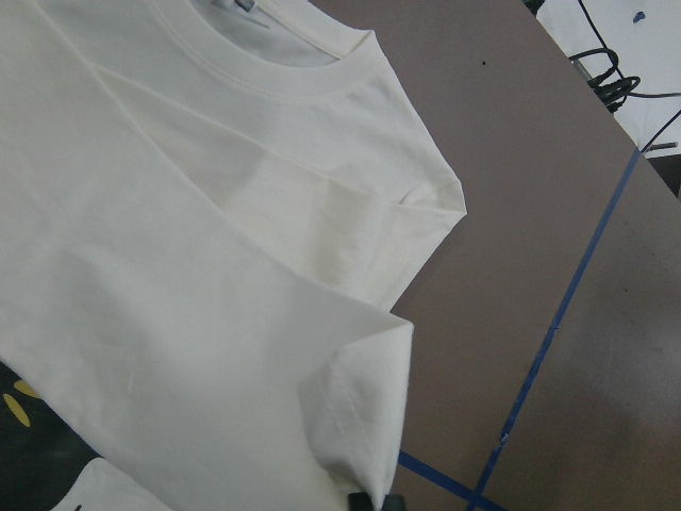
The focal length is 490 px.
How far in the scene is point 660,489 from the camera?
57.2cm

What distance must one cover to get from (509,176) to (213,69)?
270 millimetres

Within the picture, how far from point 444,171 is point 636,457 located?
406 millimetres

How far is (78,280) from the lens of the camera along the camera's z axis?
11.08 inches

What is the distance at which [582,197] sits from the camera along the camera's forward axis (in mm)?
494

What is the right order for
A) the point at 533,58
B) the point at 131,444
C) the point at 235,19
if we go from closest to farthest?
1. the point at 131,444
2. the point at 235,19
3. the point at 533,58

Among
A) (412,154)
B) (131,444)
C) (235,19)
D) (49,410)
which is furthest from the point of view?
(412,154)

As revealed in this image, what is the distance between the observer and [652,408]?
56.1 centimetres

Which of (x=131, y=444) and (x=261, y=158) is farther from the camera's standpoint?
(x=261, y=158)

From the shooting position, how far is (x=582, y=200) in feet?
1.620

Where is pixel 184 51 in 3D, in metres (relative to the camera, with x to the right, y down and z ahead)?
(-0.099, -0.131, 0.314)

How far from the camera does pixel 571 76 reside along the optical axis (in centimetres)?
48.3

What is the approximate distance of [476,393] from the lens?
43.6 centimetres

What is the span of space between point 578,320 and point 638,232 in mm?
132

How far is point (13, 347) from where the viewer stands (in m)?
0.270

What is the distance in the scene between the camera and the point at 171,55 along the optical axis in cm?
31.1

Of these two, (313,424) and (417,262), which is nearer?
(313,424)

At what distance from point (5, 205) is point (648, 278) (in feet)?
1.958

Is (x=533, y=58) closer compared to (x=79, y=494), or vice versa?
(x=79, y=494)

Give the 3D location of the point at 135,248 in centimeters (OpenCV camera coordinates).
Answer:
(-12.3, -0.6, 29.7)

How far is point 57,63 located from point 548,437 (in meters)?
0.503

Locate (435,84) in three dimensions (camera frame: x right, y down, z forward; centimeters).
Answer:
(7.8, -14.3, 40.7)

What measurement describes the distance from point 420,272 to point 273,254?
12.9cm
